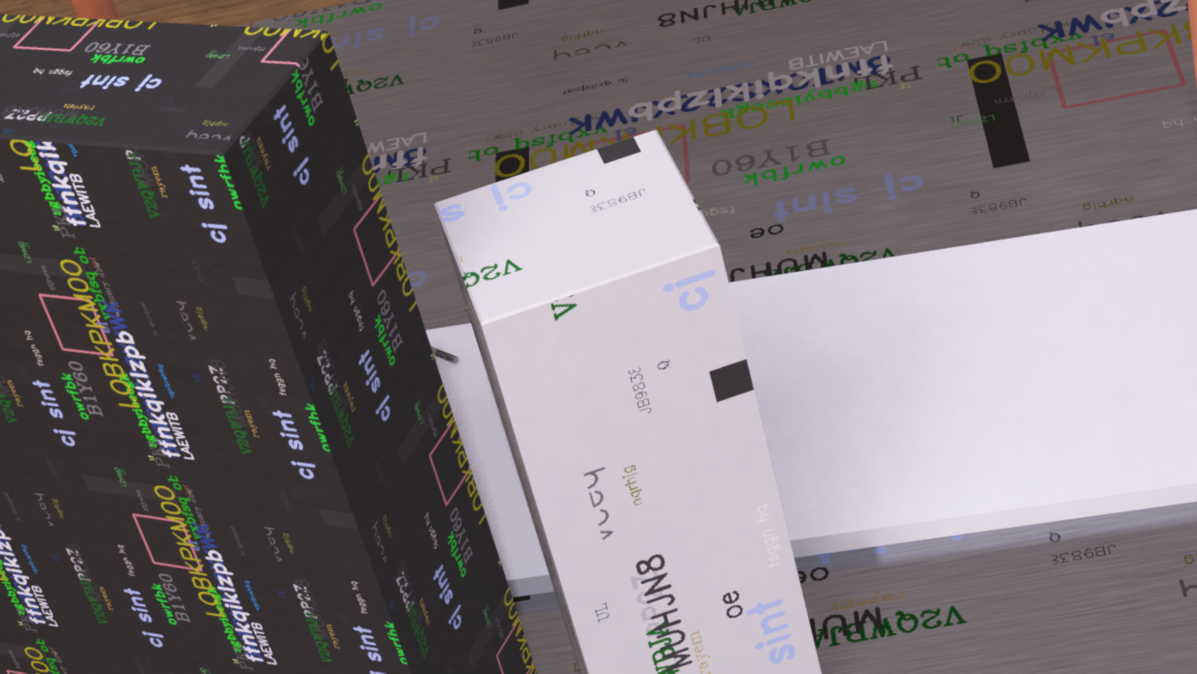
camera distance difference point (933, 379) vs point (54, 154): 0.298 metres.
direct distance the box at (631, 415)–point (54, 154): 0.193 metres.
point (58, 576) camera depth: 0.820 metres.
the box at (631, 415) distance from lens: 0.801 metres.
